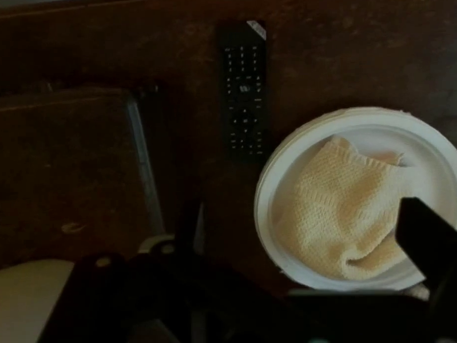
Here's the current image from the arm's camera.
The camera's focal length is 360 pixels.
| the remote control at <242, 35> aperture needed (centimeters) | 5.0 |
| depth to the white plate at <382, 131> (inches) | 16.7 |
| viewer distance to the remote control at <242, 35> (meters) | 0.398 |
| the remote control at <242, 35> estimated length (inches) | 6.2 |
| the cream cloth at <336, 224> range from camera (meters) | 0.438 |
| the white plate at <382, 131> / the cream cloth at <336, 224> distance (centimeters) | 12.2 |
